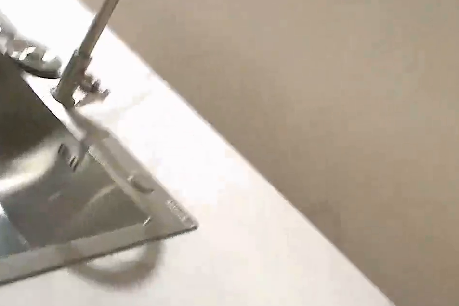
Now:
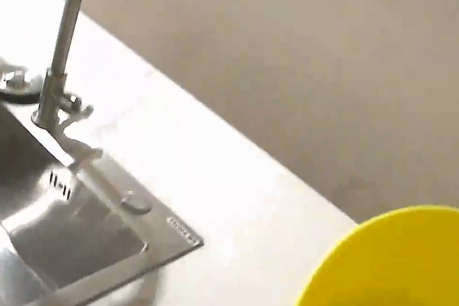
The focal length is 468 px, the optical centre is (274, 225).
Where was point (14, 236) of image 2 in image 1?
[4, 198]
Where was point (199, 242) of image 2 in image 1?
[193, 225]
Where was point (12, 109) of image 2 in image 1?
[30, 80]
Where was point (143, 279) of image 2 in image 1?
[145, 247]
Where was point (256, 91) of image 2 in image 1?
[240, 113]
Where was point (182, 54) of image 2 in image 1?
[174, 69]
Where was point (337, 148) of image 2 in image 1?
[307, 175]
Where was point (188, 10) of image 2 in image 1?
[186, 29]
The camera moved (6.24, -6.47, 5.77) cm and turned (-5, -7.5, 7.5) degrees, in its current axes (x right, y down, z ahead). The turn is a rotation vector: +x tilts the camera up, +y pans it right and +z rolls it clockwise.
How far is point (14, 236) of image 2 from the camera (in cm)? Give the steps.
Same point in image 1: (4, 198)
Lens distortion: too large to triangulate
Depth by eye: about 65.1 cm
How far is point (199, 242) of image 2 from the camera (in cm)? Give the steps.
Same point in image 1: (193, 225)
Lens distortion: small
With the camera's turn undone = (193, 225) rotated by (5, 7.5, -7.5) degrees = (253, 191)
Shift in x = 253 - 199 = 54 px
Pixels from centre = 253 - 274 = -21 px
Depth = (focal length * move right - pixels from centre * move ahead) / shift = (468 * 6.24 - (-21) * 5.77) / 54 = (2920.32 - (-121.17)) / 54 = 3041.49 / 54 = 56.3 cm
